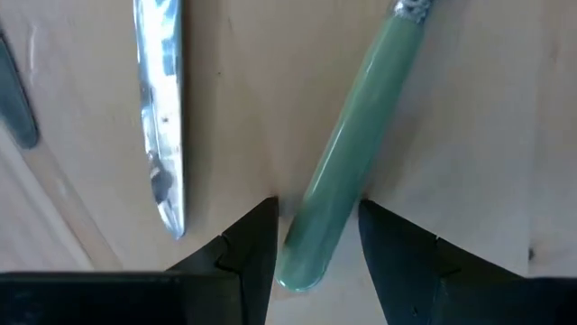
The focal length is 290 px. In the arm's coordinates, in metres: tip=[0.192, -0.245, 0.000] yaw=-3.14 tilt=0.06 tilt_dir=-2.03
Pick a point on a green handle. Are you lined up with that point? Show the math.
Green handle: at (338, 190)
Where the gripper would land: (317, 215)
Offset right in the image: about 0.007 m
Offset up in the image: about 0.012 m
Image right, in the arm's axes = (cos(yaw), sin(yaw)) = (cos(-3.14), sin(-3.14)) = (-1.000, -0.002)
Image up, in the arm's axes = (-sin(yaw), cos(yaw)) = (0.002, -1.000)
Move = offset right * image right + offset up * image up = 0.007 * (-1.000, -0.002) + 0.012 * (0.002, -1.000) = (-0.007, -0.012) m
Goal = tip + move = (0.192, -0.245) + (-0.007, -0.012) = (0.185, -0.257) m
Length of the move = sqrt((-0.007)^2 + (-0.012)^2) = 0.014 m
Lined up (within 0.02 m)? 0.014 < 0.02, so yes
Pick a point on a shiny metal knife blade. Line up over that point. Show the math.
Shiny metal knife blade: at (163, 127)
Where the gripper would land: (317, 215)
Offset right in the image: about -0.052 m
Offset up in the image: about 0.034 m
Image right, in the arm's axes = (cos(yaw), sin(yaw)) = (cos(-3.14), sin(-3.14)) = (-1.000, -0.002)
Image up, in the arm's axes = (-sin(yaw), cos(yaw)) = (0.002, -1.000)
Move = offset right * image right + offset up * image up = -0.052 * (-1.000, -0.002) + 0.034 * (0.002, -1.000) = (0.052, -0.034) m
Goal = tip + move = (0.192, -0.245) + (0.052, -0.034) = (0.244, -0.279) m
Length of the move = sqrt(0.052^2 + (-0.034)^2) = 0.062 m
Lined up before the move (within 0.02 m)? 0.062 >= 0.02, so no
